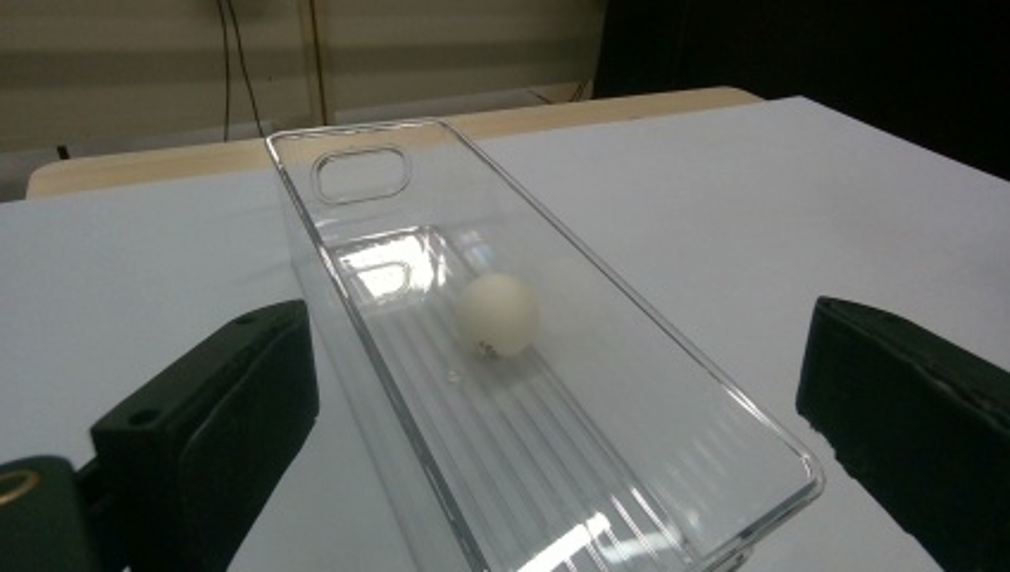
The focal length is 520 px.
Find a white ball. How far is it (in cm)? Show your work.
Position in the image: (496, 306)
Edge pixels: (456, 315), (537, 315)
Size in pixels = 537 - 456 = 81 px
Physical size ~ 3.8 cm
Distance = focal length * physical size / size in pixels = 520 * 3.8 / 81 = 24.4 cm
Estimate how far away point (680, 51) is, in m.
1.361
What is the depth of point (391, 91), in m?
1.565
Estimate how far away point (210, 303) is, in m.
0.268
